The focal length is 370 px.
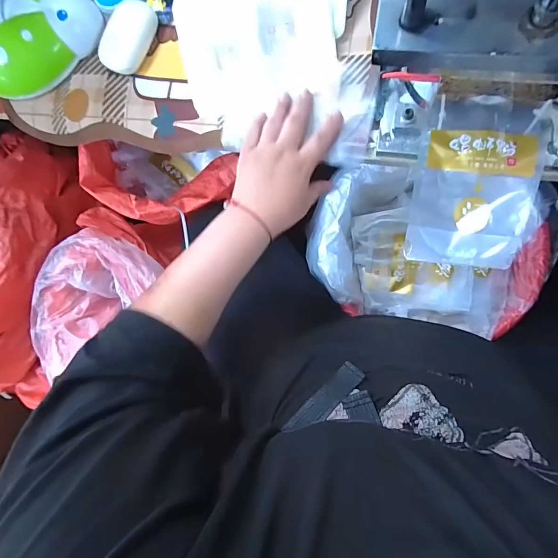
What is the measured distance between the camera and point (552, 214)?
0.558 m

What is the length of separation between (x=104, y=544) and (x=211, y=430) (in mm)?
202

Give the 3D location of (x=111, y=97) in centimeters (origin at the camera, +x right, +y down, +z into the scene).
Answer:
(-21.9, -23.8, 48.8)

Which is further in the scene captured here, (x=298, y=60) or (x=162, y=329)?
(x=298, y=60)

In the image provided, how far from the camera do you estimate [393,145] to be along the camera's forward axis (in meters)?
0.428

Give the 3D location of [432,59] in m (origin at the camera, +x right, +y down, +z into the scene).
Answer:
(0.120, -0.171, 0.282)

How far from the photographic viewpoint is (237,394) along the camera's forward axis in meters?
0.464

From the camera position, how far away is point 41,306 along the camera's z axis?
2.189 feet

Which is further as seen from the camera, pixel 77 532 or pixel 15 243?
pixel 15 243

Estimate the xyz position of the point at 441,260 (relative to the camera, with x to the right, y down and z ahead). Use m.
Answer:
(0.165, -0.018, 0.369)

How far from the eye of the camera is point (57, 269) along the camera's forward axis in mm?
627

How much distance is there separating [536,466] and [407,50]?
32.0cm

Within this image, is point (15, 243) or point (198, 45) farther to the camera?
point (15, 243)

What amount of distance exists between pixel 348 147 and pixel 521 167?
0.591 feet

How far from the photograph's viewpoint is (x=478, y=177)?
348mm

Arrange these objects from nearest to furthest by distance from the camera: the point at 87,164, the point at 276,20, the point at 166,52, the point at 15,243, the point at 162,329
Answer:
the point at 162,329
the point at 276,20
the point at 166,52
the point at 87,164
the point at 15,243

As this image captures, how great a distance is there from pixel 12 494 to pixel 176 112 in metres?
0.417

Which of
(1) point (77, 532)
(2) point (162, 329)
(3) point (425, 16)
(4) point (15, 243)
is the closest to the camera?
(1) point (77, 532)

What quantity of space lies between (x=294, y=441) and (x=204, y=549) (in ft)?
0.335

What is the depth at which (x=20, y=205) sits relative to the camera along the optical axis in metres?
0.670

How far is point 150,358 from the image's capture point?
0.351 metres

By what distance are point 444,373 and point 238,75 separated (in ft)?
1.349

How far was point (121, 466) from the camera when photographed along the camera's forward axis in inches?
9.09
